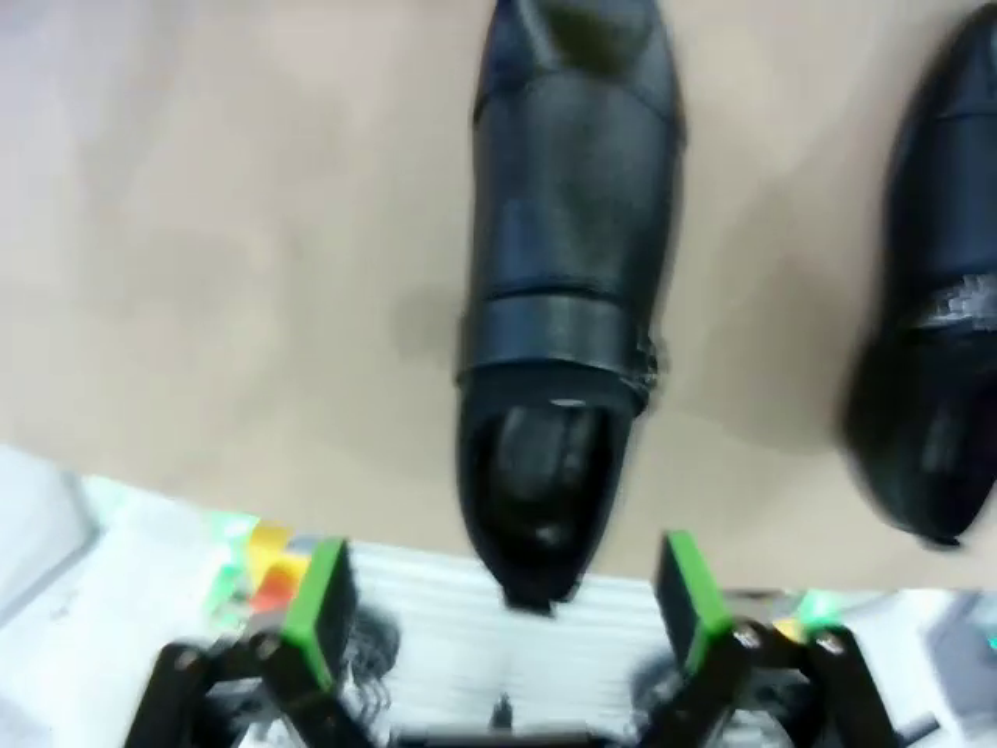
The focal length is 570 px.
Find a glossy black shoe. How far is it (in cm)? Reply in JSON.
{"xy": [577, 108], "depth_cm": 18.2}
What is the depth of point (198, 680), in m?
0.08
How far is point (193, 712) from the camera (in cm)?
7.2
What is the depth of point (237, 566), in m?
0.55
